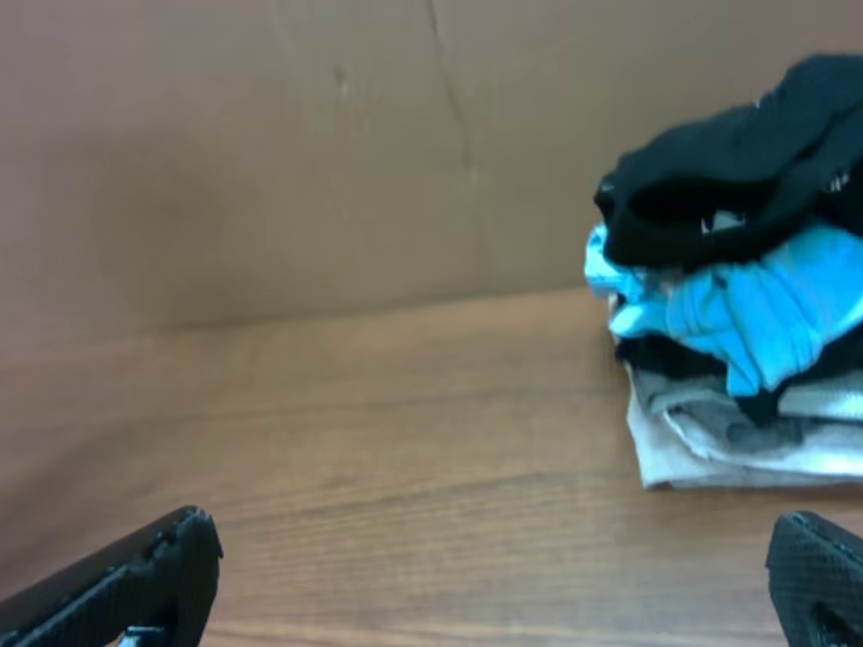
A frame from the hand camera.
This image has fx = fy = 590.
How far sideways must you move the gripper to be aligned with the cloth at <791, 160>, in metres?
right by 0.156 metres
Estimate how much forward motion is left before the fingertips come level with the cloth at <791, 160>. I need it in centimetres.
24.8 centimetres
